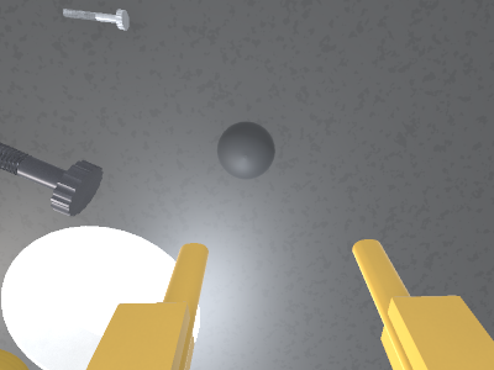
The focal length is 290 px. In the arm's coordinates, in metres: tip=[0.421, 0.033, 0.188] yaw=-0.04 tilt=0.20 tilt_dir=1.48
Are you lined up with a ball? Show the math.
Ball: pixel (246, 149)
Spot straight below the gripper: (270, 186)
Gap right in the image ≈ -0.017 m
Gap up in the image ≈ 0.038 m
Image right, in the arm's axes = (cos(yaw), sin(yaw)) = (cos(-0.04), sin(-0.04)) = (0.999, -0.040)
Image up, in the arm's axes = (-sin(yaw), cos(yaw)) = (0.040, 0.999)
Move = gap right × image right + gap up × image up = -0.017 × (0.999, -0.040) + 0.038 × (0.040, 0.999) = (-0.015, 0.039) m
Goal = tip + move = (0.421, 0.033) + (-0.015, 0.039) = (0.406, 0.072) m
Distance to move = √((-0.015)² + 0.039²) = 0.042 m
Lined up (within 0.02 m)? 0.042 ≥ 0.02, so no
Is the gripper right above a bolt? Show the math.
Bolt: pixel (35, 169)
Spot straight below the gripper: (270, 186)
Gap right in the image ≈ -0.157 m
Gap up in the image ≈ 0.025 m
Image right, in the arm's axes = (cos(yaw), sin(yaw)) = (cos(-0.04), sin(-0.04)) = (0.999, -0.040)
Image up, in the arm's axes = (-sin(yaw), cos(yaw)) = (0.040, 0.999)
Move = gap right × image right + gap up × image up = -0.157 × (0.999, -0.040) + 0.025 × (0.040, 0.999) = (-0.156, 0.031) m
Goal = tip + move = (0.421, 0.033) + (-0.156, 0.031) = (0.265, 0.064) m
Distance to move = √((-0.156)² + 0.031²) = 0.159 m
Lined up (within 0.02 m)? 0.159 ≥ 0.02, so no
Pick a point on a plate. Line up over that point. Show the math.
Plate: pixel (78, 292)
Spot straight below the gripper: (270, 186)
Gap right in the image ≈ -0.161 m
Gap up in the image ≈ -0.087 m
Image right, in the arm's axes = (cos(yaw), sin(yaw)) = (cos(-0.04), sin(-0.04)) = (0.999, -0.040)
Image up, in the arm's axes = (-sin(yaw), cos(yaw)) = (0.040, 0.999)
Move = gap right × image right + gap up × image up = -0.161 × (0.999, -0.040) + (-0.087) × (0.040, 0.999) = (-0.164, -0.080) m
Goal = tip + move = (0.421, 0.033) + (-0.164, -0.080) = (0.257, -0.047) m
Distance to move = √((-0.164)² + (-0.080)²) = 0.182 m
Lined up before the move (within 0.02 m)? 0.182 ≥ 0.02, so no
